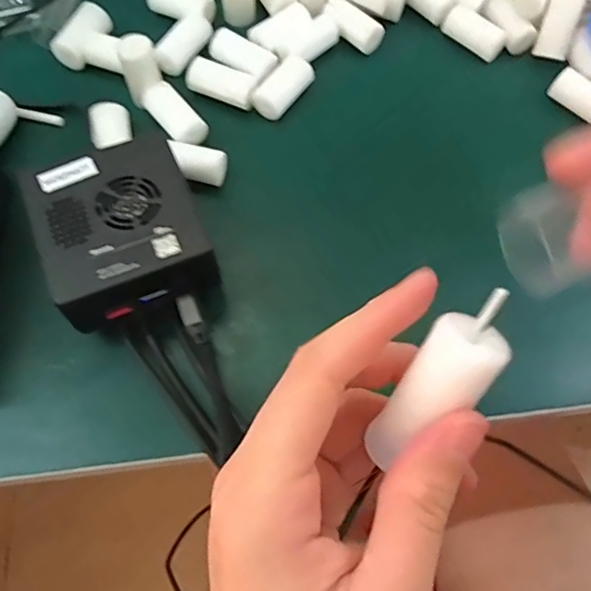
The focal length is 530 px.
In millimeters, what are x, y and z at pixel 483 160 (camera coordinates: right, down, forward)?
(133, -96, 371)

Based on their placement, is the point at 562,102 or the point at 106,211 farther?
the point at 562,102

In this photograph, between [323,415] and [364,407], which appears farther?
[364,407]

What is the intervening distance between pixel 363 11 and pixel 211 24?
101 millimetres

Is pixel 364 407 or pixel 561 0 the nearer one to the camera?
pixel 364 407

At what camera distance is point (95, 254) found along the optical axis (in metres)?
0.244

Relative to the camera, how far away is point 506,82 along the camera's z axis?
0.361m

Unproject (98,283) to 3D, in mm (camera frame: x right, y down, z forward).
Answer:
(-87, -5, 239)

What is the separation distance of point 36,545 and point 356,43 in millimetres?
972

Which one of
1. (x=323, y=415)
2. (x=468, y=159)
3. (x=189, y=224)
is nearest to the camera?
(x=323, y=415)

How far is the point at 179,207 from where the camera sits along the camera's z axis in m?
0.255

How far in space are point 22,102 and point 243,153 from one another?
0.141 meters

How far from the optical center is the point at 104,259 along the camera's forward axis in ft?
0.795

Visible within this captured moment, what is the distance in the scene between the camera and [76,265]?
24.1cm

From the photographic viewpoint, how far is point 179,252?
246 millimetres

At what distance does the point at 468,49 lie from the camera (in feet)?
1.179

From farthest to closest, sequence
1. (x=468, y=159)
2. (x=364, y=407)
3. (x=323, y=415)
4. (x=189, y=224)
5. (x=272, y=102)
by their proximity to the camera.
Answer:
(x=468, y=159) → (x=272, y=102) → (x=189, y=224) → (x=364, y=407) → (x=323, y=415)

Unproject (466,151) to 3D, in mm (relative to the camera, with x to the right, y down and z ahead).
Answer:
(122, -103, 373)

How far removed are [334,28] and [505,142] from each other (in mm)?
141

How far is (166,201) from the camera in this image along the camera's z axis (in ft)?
0.841

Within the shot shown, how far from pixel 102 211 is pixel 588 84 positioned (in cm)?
30.5

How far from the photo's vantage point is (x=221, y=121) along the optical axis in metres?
0.329

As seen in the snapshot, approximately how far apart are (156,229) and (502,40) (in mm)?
267
